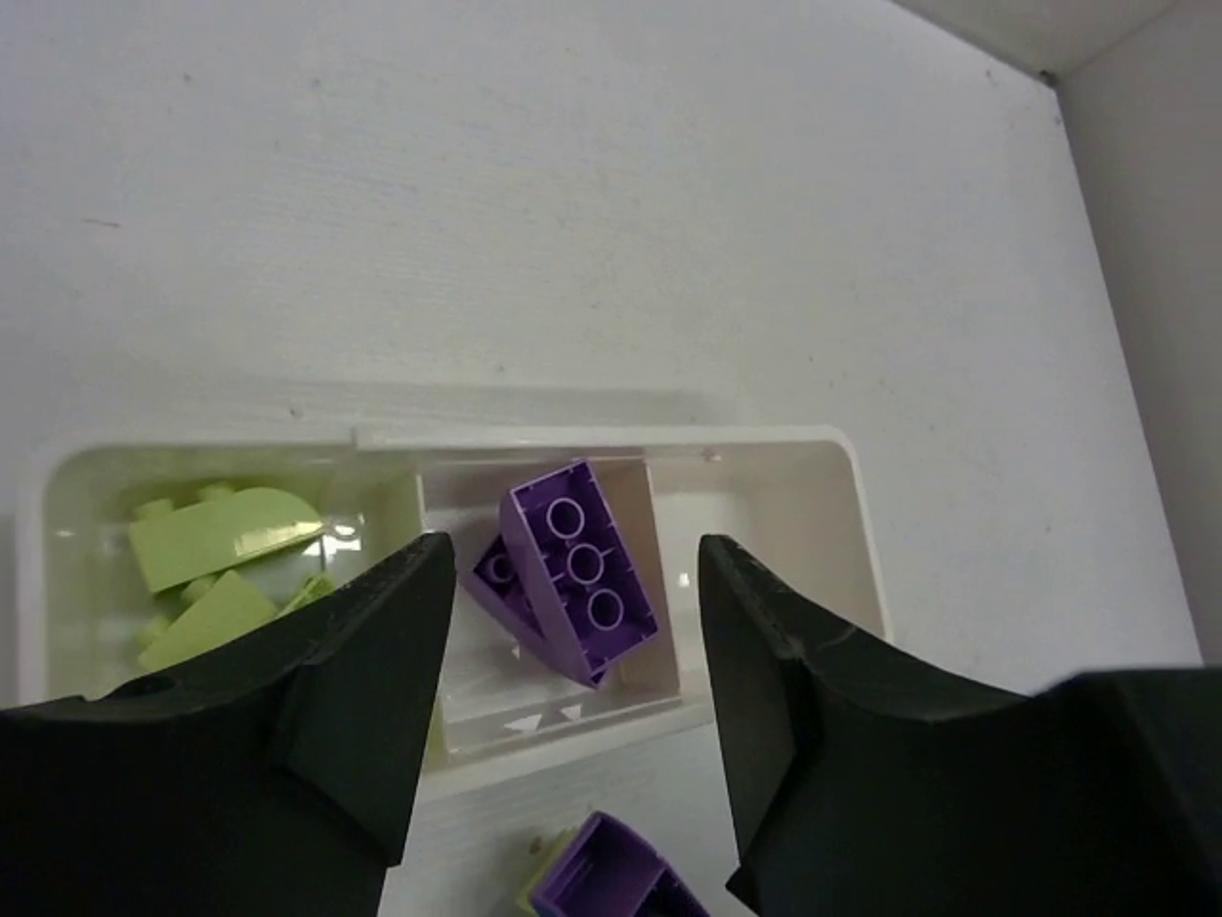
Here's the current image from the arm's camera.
Between the yellow-green lego at <226, 530> and the purple brick at <583, 587>, the bigger one in real life is the purple brick.
The white container tray at <774, 488> sits, compared with the purple brick at <583, 587>, to the right in the photo.
Which way the yellow-green lego at <226, 530> moves to reach the white container tray at <774, 488>, left or right in the image: right.
Against the white container tray at <774, 488>, in depth from the camera, the yellow-green lego at <226, 530> is closer.
